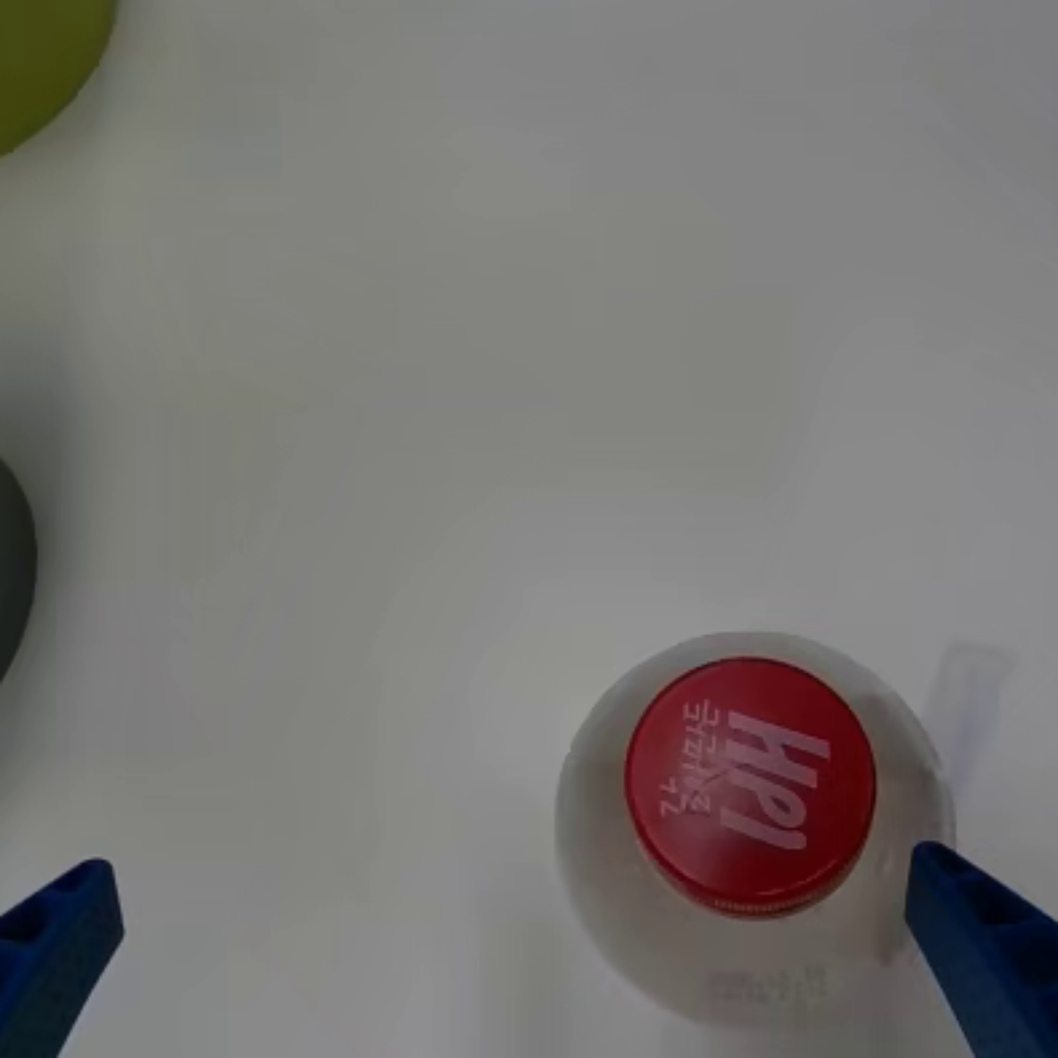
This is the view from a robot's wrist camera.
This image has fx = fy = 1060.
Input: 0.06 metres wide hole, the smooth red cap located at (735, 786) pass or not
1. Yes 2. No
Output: 1.
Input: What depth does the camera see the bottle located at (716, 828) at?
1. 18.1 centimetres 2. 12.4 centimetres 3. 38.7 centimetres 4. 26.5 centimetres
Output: 2.
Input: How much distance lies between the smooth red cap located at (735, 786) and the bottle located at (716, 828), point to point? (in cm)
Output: 0.6 centimetres
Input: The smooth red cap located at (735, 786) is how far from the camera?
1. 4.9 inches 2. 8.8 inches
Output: 1.
